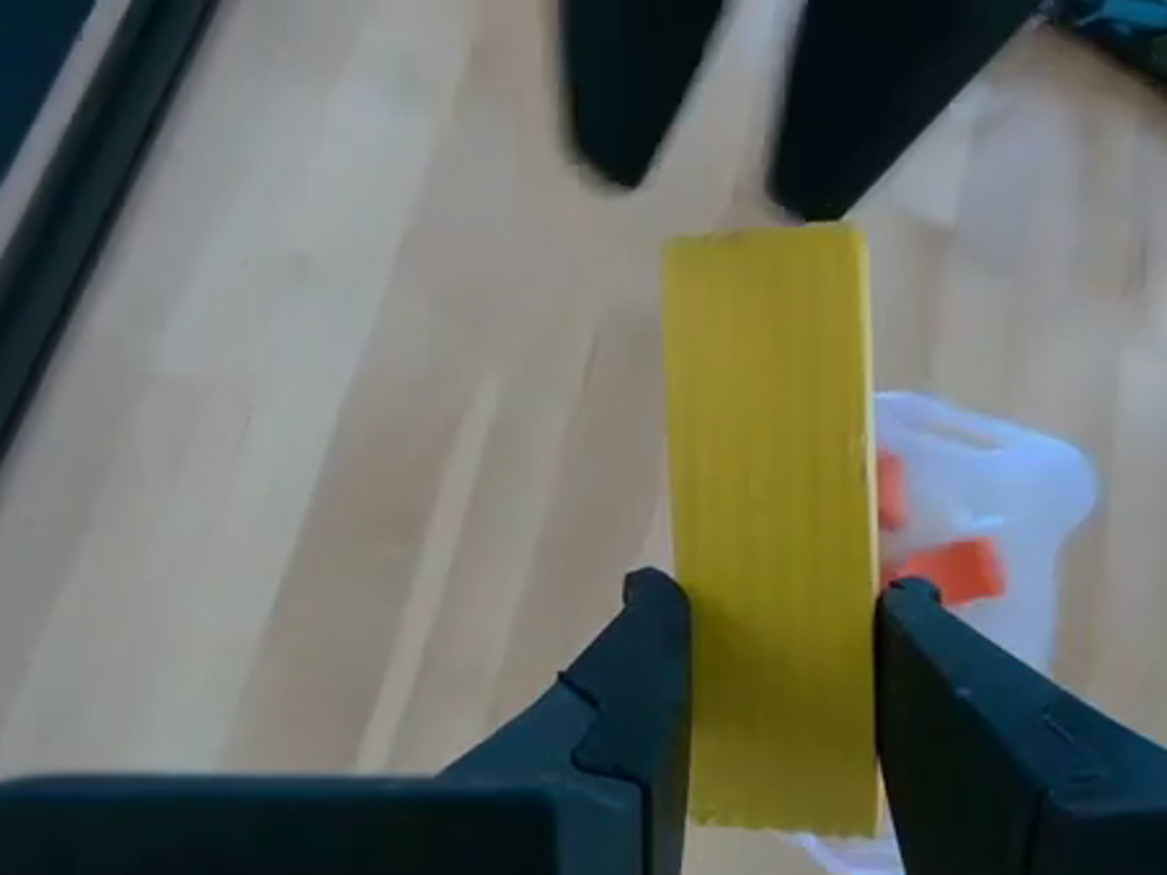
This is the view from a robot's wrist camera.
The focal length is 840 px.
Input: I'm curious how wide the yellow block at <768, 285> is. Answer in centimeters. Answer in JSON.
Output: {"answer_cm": 2.5}
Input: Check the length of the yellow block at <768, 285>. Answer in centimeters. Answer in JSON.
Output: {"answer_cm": 7.5}
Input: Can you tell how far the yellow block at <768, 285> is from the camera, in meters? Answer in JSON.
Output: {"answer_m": 0.105}
